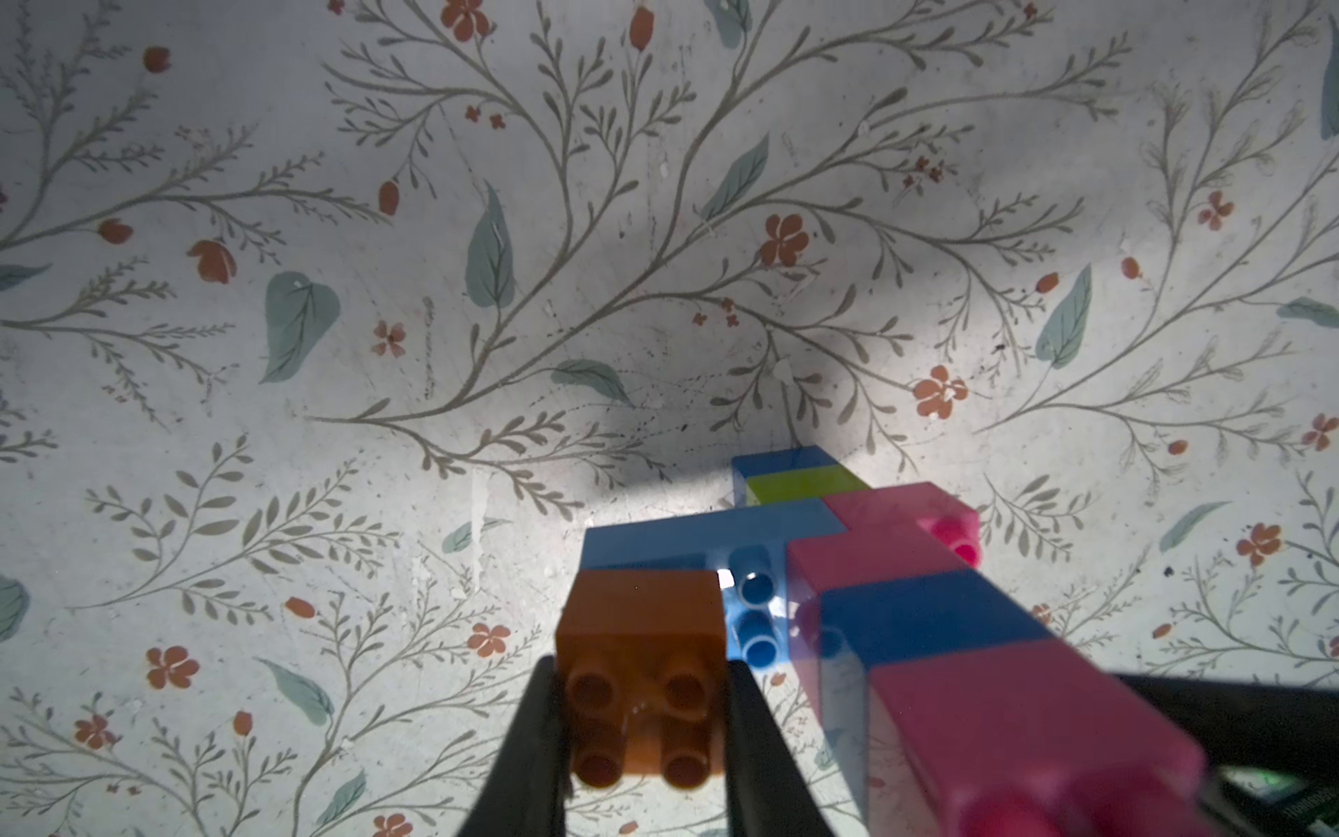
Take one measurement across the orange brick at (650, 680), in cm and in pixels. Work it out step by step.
Real span ≈ 2.9 cm
Edge pixels: (561, 679), (725, 681)
Apparent span = √((725 − 561)² + (681 − 679)²) = 164 px
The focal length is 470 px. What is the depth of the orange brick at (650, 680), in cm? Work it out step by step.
Distance = focal length × real span ÷ apparent span = 470 × 2.9 ÷ 164 = 8.3 cm
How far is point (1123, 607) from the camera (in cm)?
19.6
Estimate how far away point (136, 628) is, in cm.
15.4
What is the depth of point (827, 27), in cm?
13.7
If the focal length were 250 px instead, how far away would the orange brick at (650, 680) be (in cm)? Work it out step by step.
Distance = focal length × real span ÷ apparent span = 250 × 2.9 ÷ 164 = 4.4 cm
